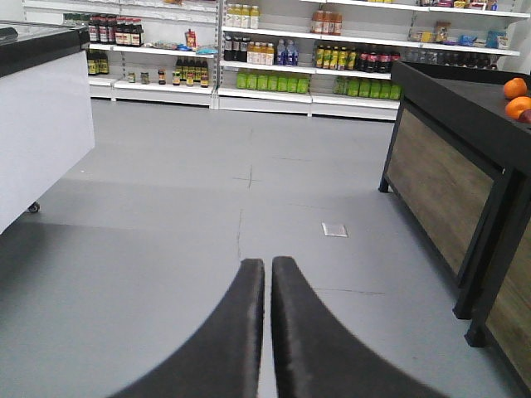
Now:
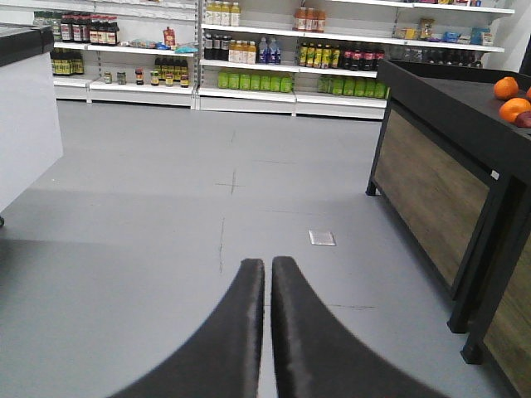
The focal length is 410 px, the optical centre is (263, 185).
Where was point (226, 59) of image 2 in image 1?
[245, 60]
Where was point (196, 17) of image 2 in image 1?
[216, 20]
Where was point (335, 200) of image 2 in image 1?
[348, 195]
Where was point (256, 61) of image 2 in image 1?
[274, 63]
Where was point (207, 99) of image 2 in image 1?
[225, 99]
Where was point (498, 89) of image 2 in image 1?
[507, 90]
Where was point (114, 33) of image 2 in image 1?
[139, 35]
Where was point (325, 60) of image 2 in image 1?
[341, 62]
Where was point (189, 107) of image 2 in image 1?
[208, 106]
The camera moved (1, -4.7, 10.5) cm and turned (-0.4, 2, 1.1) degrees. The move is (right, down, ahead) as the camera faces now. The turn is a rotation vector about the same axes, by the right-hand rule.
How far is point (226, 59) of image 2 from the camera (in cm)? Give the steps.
In image 1: (245, 60)
Lens distortion: small
Corrected for the turn = (245, 60) rotated by (0.4, -2, -1.1) degrees = (228, 57)
Parallax in x = 228 − 226 = 2 px, too small to triangulate
Depth ≈ 378.5 cm
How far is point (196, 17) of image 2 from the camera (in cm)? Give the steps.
In image 1: (216, 20)
Lens distortion: small
Corrected for the turn = (216, 20) rotated by (0.4, -2, -1.1) degrees = (198, 17)
Parallax in x = 198 − 196 = 2 px, too small to triangulate
Depth ≈ 384.5 cm
